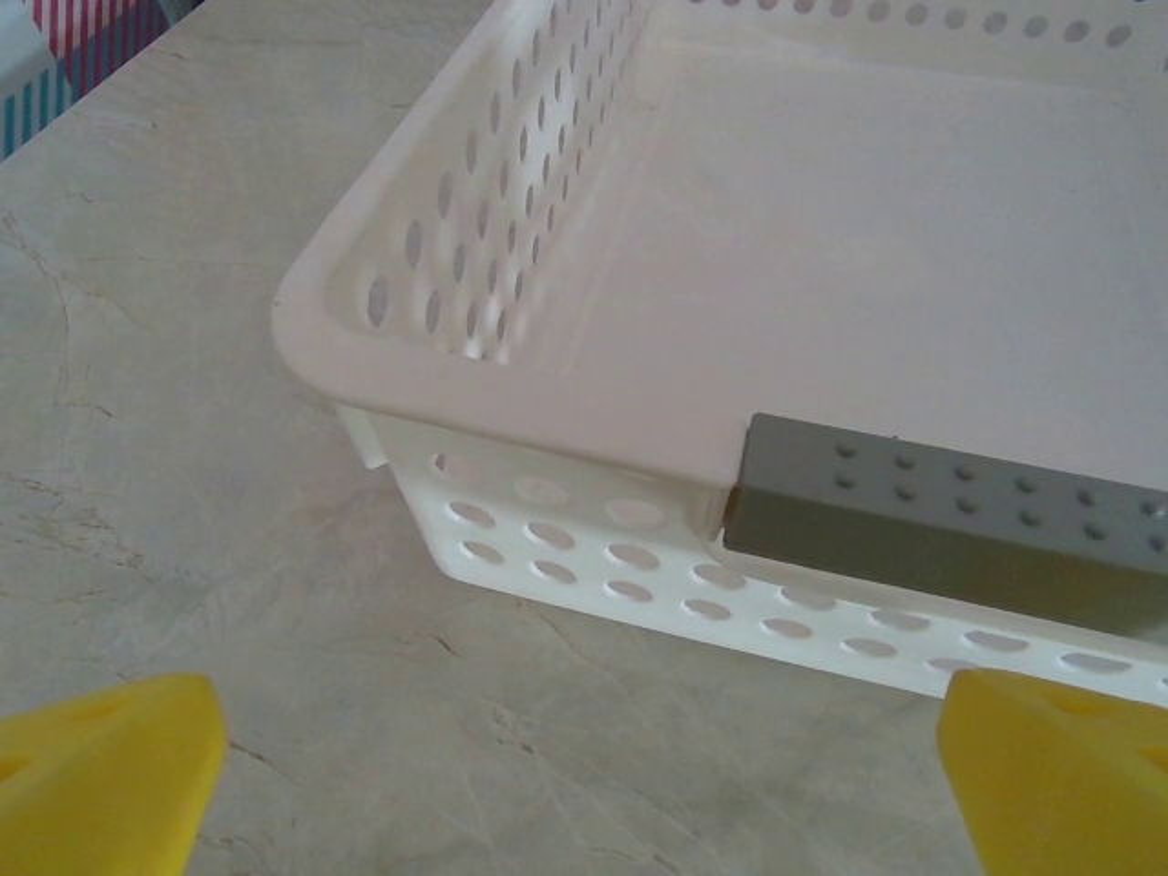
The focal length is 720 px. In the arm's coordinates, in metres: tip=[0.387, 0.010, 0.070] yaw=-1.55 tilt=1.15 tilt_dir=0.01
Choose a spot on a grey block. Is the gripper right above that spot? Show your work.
Grey block: pixel (1055, 546)
Where the gripper would land: (573, 809)
Offset right in the picture ≈ 0.052 m
Offset up in the picture ≈ 0.008 m
Picture right, in the arm's axes = (cos(yaw), sin(yaw)) = (cos(-1.55), sin(-1.55)) = (0.021, -1.000)
Picture up, in the arm's axes = (-sin(yaw), cos(yaw)) = (1.000, 0.021)
Move = offset right × picture right + offset up × picture up = 0.052 × (0.021, -1.000) + 0.008 × (1.000, 0.021) = (0.009, -0.052) m
New position = tip + move = (0.387, 0.010) + (0.009, -0.052) = (0.396, -0.042) m
Length of the move = √(0.009² + (-0.052)²) = 0.053 m
Lined up (within 0.02 m)? 0.053 ≥ 0.02, so no
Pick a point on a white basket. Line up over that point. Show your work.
White basket: pixel (650, 223)
Where the gripper would land: (573, 809)
Offset right in the picture ≈ 0.027 m
Offset up in the picture ≈ 0.171 m
Picture right, in the arm's axes = (cos(yaw), sin(yaw)) = (cos(-1.55), sin(-1.55)) = (0.021, -1.000)
Picture up, in the arm's axes = (-sin(yaw), cos(yaw)) = (1.000, 0.021)
Move = offset right × picture right + offset up × picture up = 0.027 × (0.021, -1.000) + 0.171 × (1.000, 0.021) = (0.172, -0.023) m
New position = tip + move = (0.387, 0.010) + (0.172, -0.023) = (0.559, -0.013) m
Length of the move = √(0.172² + (-0.023)²) = 0.174 m
Lined up to begin with (within 0.02 m)? 0.174 ≥ 0.02, so no
